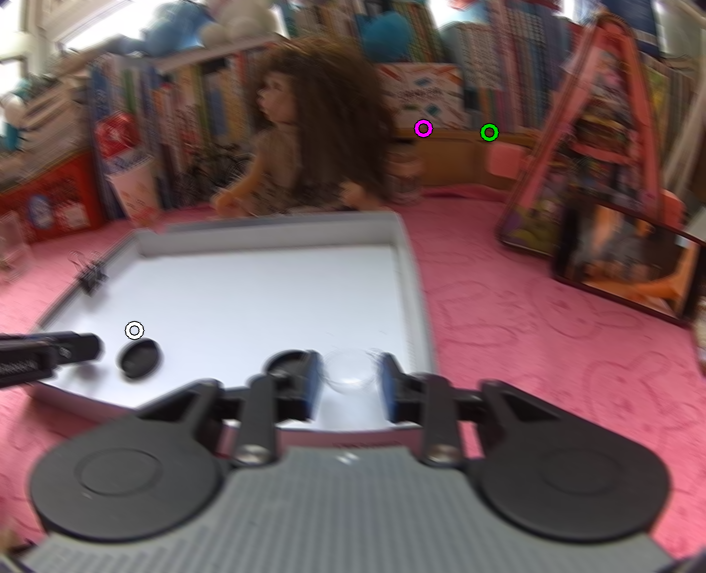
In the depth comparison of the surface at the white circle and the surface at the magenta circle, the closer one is the surface at the white circle.
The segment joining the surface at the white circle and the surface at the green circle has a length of 19.7 inches.
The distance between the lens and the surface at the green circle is 16.5 inches.
